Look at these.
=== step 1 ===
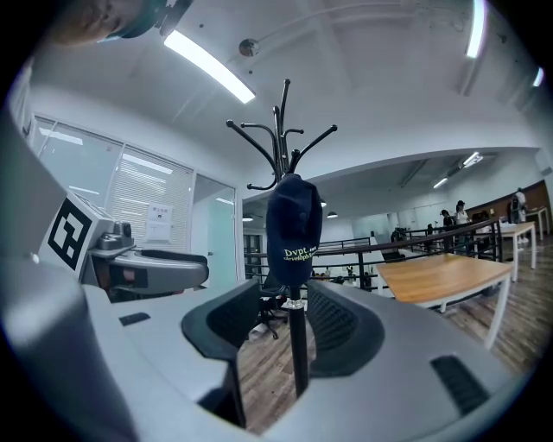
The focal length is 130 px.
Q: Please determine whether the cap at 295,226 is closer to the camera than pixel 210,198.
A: Yes.
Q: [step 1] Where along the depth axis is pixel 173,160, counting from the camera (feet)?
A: 5.0 ft.
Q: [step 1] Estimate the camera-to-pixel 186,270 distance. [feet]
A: 0.4 ft.
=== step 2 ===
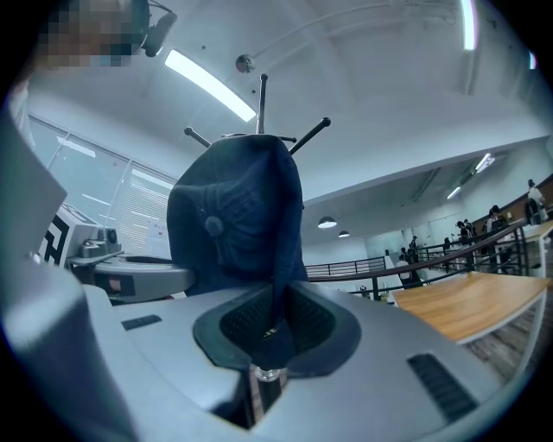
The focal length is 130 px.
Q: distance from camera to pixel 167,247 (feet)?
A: 4.5 ft.
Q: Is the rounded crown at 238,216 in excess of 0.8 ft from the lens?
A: No.
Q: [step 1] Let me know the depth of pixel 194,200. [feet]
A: 6.6 ft.
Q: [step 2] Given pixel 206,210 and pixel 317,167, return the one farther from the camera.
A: Pixel 317,167.
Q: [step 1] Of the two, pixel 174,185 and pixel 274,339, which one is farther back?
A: Pixel 174,185.
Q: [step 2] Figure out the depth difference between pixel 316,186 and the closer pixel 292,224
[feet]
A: 6.4 ft.
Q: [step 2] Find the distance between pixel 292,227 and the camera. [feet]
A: 0.3 ft.
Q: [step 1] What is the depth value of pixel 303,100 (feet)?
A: 5.8 ft.
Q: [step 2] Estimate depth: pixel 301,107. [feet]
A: 5.6 ft.
